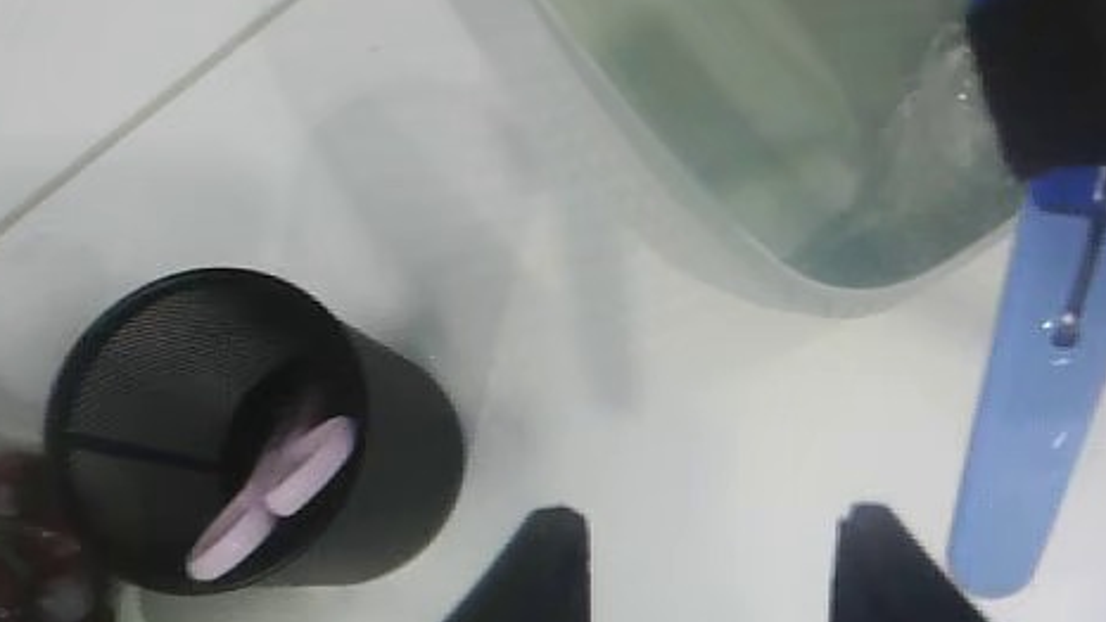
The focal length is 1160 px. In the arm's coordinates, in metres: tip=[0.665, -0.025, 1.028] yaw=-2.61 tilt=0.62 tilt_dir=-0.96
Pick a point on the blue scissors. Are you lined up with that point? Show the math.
Blue scissors: pixel (1092, 221)
Where the gripper would land if it went straight down: (743, 579)
Offset right in the picture ≈ 0.050 m
Offset up in the picture ≈ 0.048 m
Picture right, in the arm's axes = (cos(yaw), sin(yaw)) = (cos(-2.61), sin(-2.61)) = (-0.862, -0.507)
Picture up, in the arm's axes = (-sin(yaw), cos(yaw)) = (0.507, -0.862)
Move = offset right · picture right + offset up · picture up = 0.050 · (-0.862, -0.507) + 0.048 · (0.507, -0.862) = (-0.019, -0.067) m
New position = tip + move = (0.665, -0.025) + (-0.019, -0.067) = (0.646, -0.092) m
Distance to move = √((-0.019)² + (-0.067)²) = 0.070 m
Lined up (within 0.02 m)? 0.070 ≥ 0.02, so no
